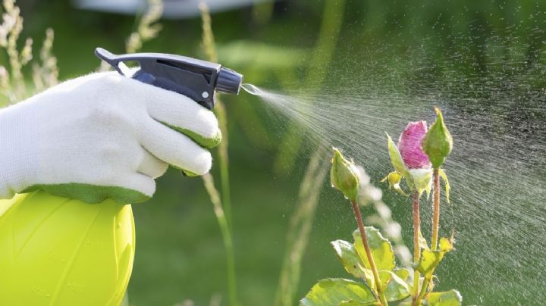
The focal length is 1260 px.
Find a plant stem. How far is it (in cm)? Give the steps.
Pixel: (416, 242)
Endpoints: (413, 303), (416, 191)
Size in the image = sqrt((416 - 413)**2 + (303 - 191)**2) = 112 px
Real size ~ 7.8 cm
Distance = focal length * real size / size in the image = 1260 * 7.8 / 112 = 87.8 cm
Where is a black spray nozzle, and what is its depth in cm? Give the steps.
Pixel: (177, 73)
Endpoints: (95, 54), (239, 87)
Size in the image = sqrt((239 - 95)**2 + (87 - 54)**2) = 148 px
Real size ~ 11.5 cm
Distance = focal length * real size / size in the image = 1260 * 11.5 / 148 = 97.9 cm
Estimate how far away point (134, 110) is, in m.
0.96
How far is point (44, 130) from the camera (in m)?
0.97
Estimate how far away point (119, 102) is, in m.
0.96
